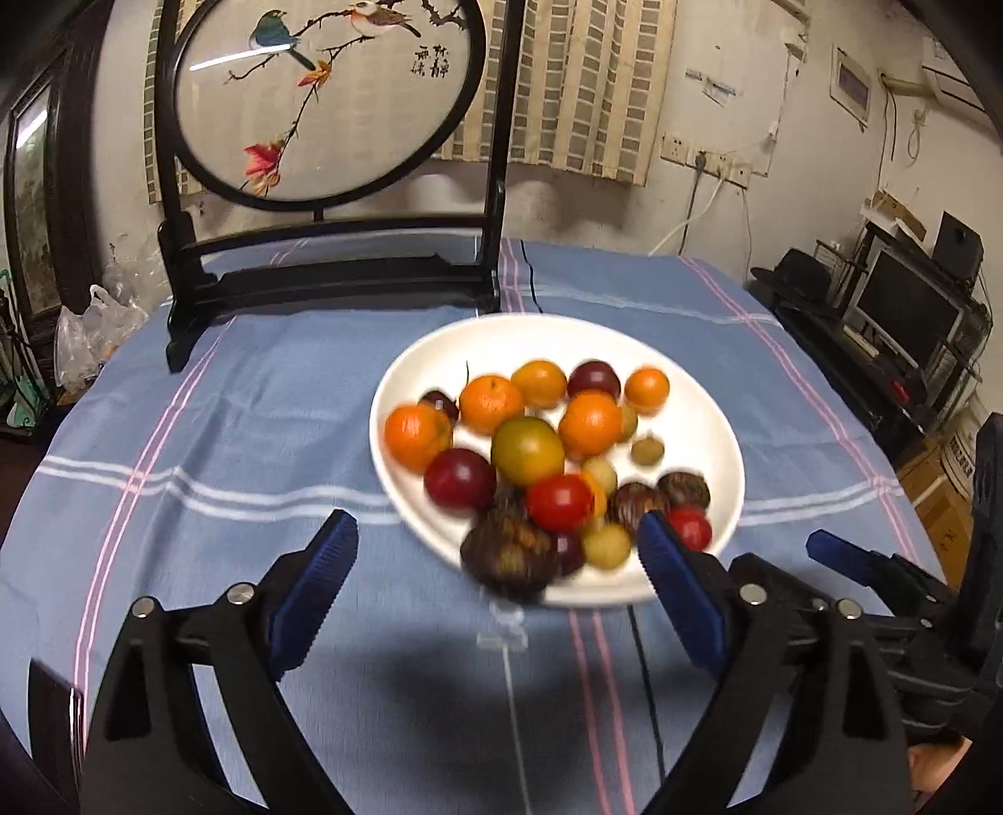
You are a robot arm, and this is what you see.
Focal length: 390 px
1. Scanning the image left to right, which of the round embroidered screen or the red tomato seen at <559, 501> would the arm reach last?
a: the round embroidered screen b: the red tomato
b
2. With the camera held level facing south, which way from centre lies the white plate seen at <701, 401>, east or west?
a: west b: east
a
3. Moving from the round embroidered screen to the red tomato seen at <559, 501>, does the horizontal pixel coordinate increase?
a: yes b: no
a
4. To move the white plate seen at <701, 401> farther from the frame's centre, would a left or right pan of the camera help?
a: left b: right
a
